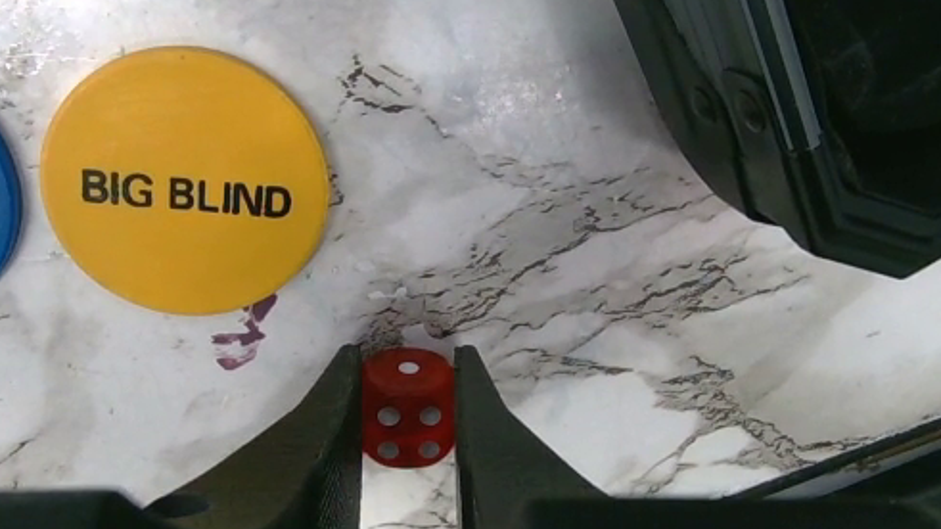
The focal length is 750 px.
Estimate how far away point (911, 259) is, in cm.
10.2
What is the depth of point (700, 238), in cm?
15.5
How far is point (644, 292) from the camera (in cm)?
15.8
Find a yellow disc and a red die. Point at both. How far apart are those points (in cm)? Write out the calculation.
Yellow disc: pixel (184, 171), depth ≈ 12.8 cm
Red die: pixel (407, 382), depth ≈ 13.7 cm
Gap in the image plane ≈ 5.3 cm
Depth gap = 13.7 − 12.8 = 0.9 cm
Total distance = √(gap in the image plane² + depth gap²) = √(5.3² + 0.9²) = 5.4 cm
